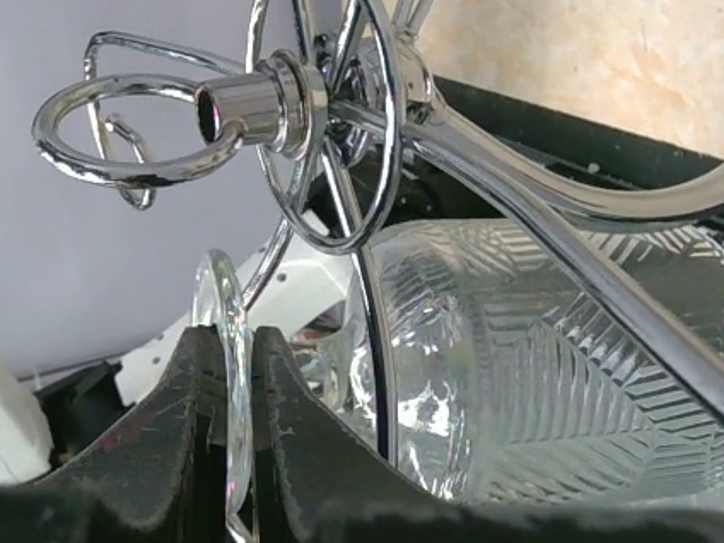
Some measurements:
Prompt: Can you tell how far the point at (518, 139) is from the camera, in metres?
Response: 0.578

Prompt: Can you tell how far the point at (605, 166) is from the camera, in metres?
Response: 0.511

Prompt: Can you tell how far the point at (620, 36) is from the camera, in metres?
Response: 0.467

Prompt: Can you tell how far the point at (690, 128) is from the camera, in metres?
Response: 0.444

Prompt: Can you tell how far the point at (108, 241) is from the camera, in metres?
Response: 0.768

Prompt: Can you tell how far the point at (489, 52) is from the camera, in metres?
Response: 0.572

